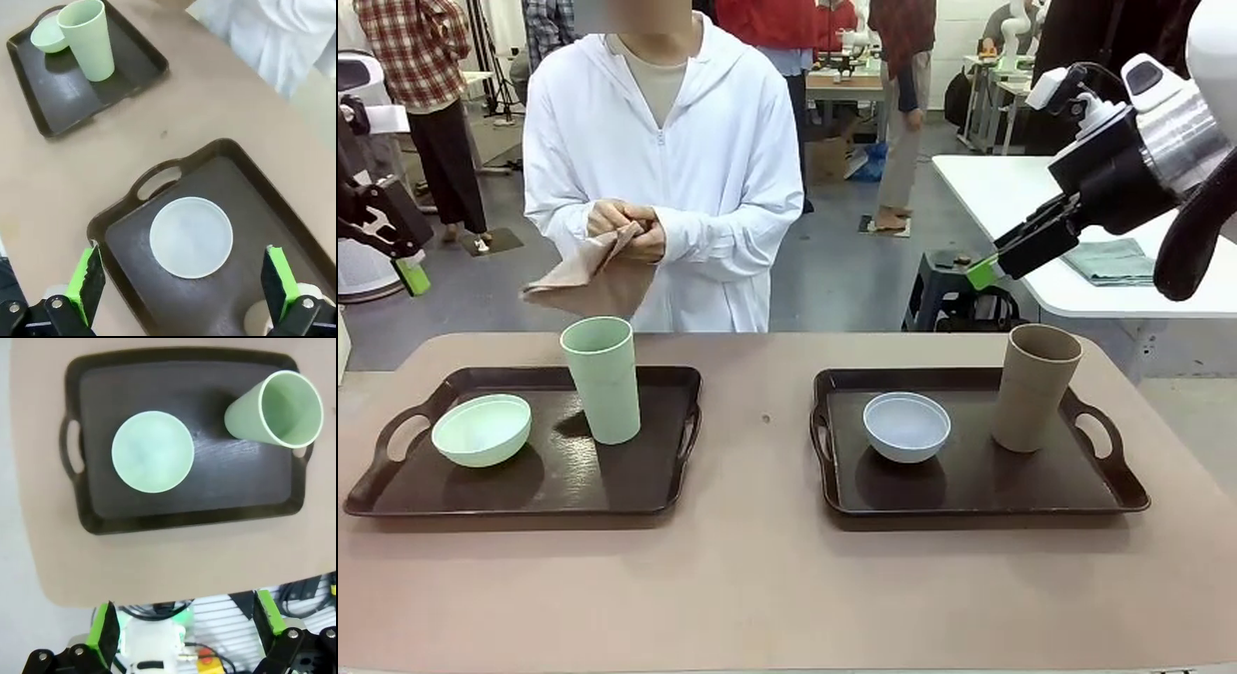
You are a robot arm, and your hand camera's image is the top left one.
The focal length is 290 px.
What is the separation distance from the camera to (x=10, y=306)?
0.09m

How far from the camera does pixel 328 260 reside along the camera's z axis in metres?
0.39

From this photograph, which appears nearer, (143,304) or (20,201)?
(143,304)

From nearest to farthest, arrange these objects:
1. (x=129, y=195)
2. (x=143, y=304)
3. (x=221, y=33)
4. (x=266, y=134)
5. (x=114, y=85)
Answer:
(x=143, y=304), (x=129, y=195), (x=266, y=134), (x=114, y=85), (x=221, y=33)

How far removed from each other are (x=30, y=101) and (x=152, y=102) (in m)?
0.26

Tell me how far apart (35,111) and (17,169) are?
12.2 cm

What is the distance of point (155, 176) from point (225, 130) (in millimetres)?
152

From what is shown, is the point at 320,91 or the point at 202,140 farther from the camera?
the point at 320,91

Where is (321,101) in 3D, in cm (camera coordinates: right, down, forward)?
(93.8, -41.5, 159.4)

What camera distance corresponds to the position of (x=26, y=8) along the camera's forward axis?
2174 millimetres

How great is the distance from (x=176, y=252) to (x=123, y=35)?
20.08 inches

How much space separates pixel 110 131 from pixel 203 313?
0.35m

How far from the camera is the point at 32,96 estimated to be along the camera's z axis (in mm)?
577

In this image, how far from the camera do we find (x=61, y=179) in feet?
1.65

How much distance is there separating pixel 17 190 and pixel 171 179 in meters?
0.29

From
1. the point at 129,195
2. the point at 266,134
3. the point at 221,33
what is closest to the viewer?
the point at 129,195

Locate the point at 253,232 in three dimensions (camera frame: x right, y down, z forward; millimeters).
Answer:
(133, 102, 439)

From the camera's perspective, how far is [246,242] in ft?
1.42

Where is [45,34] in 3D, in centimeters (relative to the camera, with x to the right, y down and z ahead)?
(-29.8, -32.2, 61.6)

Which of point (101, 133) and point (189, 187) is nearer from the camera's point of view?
point (189, 187)

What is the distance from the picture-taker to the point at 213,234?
0.40 m

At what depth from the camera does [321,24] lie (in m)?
0.50

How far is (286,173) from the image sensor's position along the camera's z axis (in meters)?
0.48
